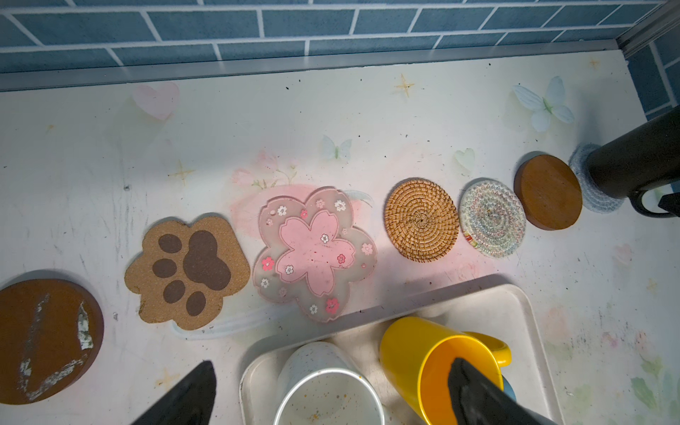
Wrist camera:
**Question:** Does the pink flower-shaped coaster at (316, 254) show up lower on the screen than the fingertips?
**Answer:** no

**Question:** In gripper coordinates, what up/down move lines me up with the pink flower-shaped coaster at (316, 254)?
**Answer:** down by 7.8 centimetres

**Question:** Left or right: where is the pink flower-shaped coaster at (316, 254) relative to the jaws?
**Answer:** left

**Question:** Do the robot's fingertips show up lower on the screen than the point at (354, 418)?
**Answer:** no

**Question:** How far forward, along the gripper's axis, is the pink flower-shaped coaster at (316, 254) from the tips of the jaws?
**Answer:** 18.8 centimetres

